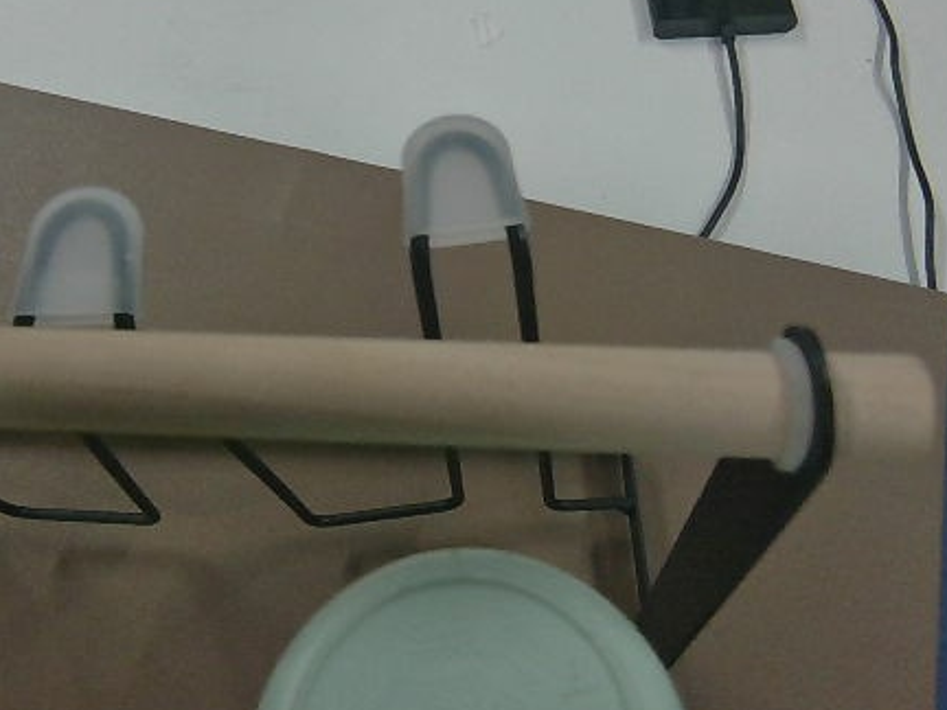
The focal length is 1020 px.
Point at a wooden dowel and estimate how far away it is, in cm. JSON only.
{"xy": [310, 386], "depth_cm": 13.4}
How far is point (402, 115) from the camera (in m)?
0.516
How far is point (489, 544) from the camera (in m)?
0.296
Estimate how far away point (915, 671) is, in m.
0.274
